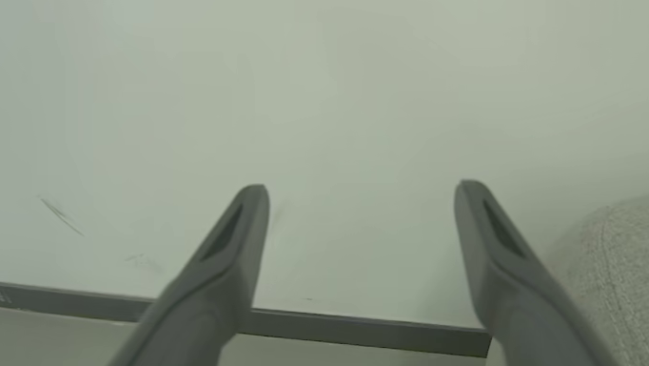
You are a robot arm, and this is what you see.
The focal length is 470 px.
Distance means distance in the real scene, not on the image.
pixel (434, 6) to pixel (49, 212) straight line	449 millimetres.
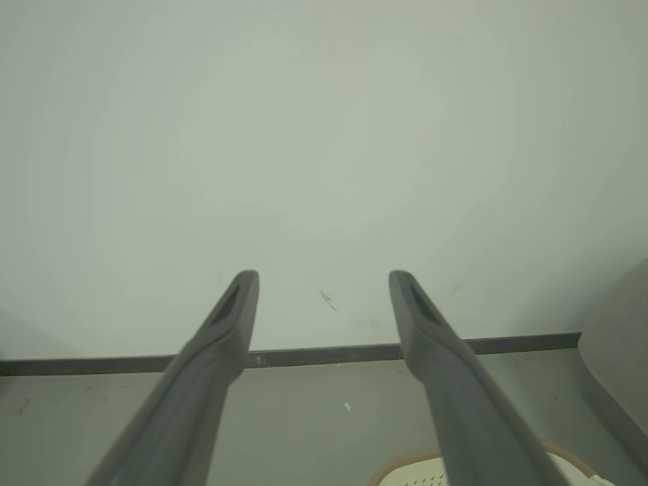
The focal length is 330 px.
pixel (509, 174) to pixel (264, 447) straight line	605 millimetres.
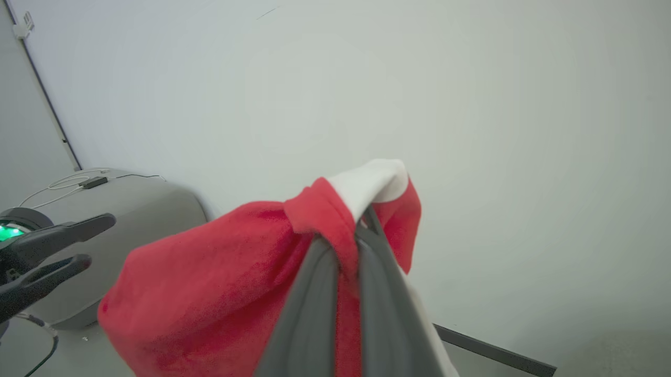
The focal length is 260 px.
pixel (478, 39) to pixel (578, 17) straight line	97 millimetres.
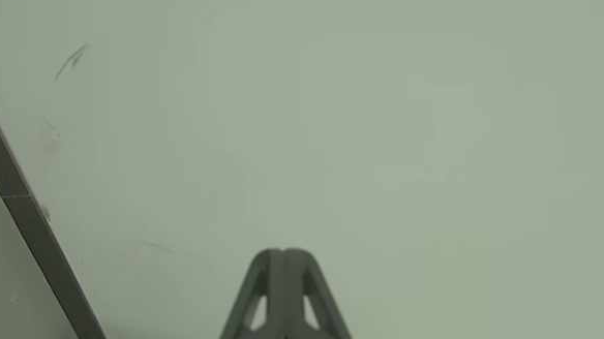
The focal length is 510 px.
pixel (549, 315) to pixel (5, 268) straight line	700 millimetres.
